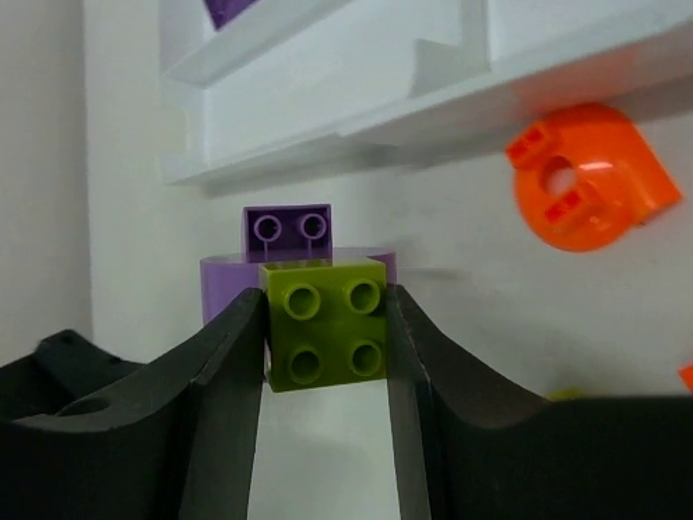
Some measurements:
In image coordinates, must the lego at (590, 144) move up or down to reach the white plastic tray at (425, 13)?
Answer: up
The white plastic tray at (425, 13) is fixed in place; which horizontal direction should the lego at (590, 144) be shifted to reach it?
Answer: left
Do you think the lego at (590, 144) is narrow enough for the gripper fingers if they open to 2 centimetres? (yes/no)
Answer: no
